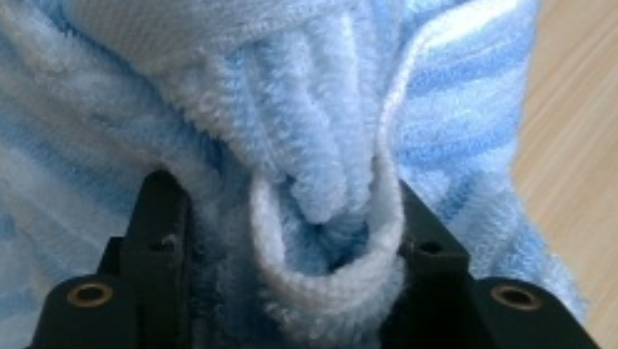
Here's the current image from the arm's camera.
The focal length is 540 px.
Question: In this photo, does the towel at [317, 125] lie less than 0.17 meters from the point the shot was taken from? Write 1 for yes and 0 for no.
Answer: 1

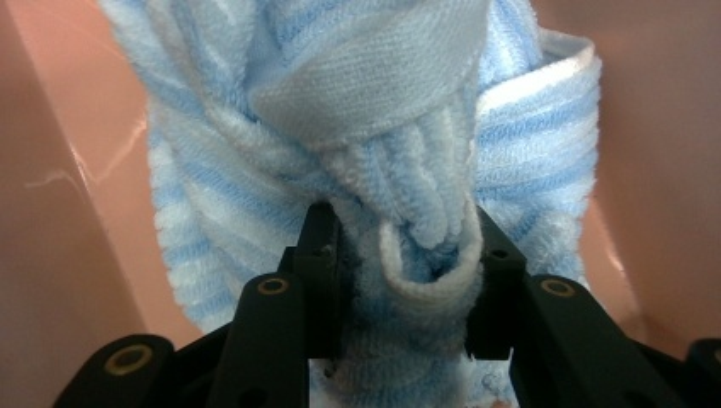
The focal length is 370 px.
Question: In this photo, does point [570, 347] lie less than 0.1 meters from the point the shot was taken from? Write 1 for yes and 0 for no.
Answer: 1

